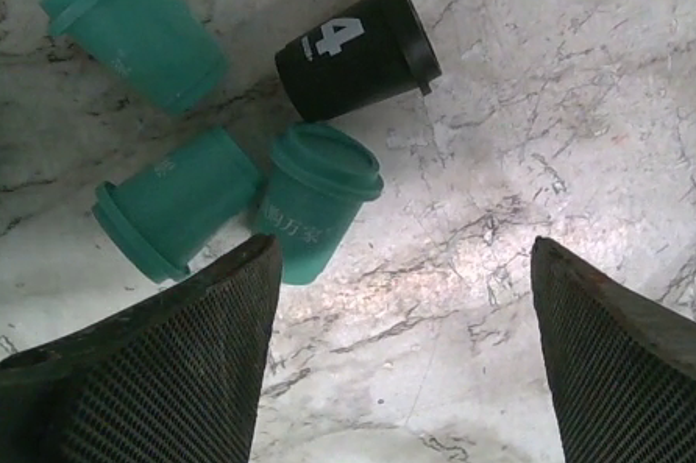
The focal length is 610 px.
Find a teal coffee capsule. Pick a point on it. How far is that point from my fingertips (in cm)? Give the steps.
Where the fingertips would meet: at (384, 248), depth ≈ 15.0 cm
Teal coffee capsule: at (320, 197), depth ≈ 17.4 cm
Ahead = object depth - fingertip depth = 17.4 - 15.0 = 2.4 cm
Right of the fingertips ≈ -1.9 cm
Down from the fingertips ≈ -1.2 cm
Total distance = √(ahead² + right² + down²) = √(2.4² + (-1.9)² + (-1.2)²) = 3.3 cm
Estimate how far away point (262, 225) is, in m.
0.183
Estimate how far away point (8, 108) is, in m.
0.182
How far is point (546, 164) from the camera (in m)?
0.220
